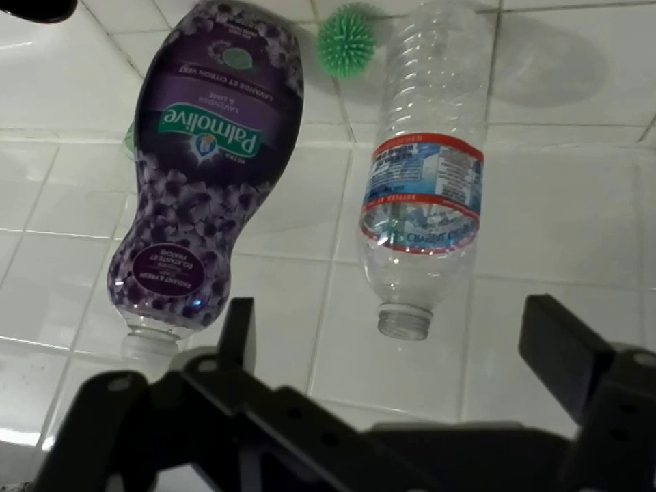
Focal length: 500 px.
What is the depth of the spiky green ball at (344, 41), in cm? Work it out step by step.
Physical span ≈ 3.7 cm
Edge pixels: (317, 44), (375, 38)
Span in pixels = sqrt((375 - 317)^2 + (44 - 38)^2) = 58 px
Distance from the camera = focal length * physical span / span in pixels = 500 * 3.7 / 58 = 31.9 cm
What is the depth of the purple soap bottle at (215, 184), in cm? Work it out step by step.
Physical span ≈ 8.0 cm
Edge pixels: (135, 170), (269, 194)
Span in pixels = sqrt((269 - 135)^2 + (194 - 170)^2) = 136 px
Distance from the camera = focal length * physical span / span in pixels = 500 * 8.0 / 136 = 29.4 cm
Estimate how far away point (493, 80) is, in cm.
34.3
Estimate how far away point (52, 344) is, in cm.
46.4
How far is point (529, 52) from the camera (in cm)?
31.3
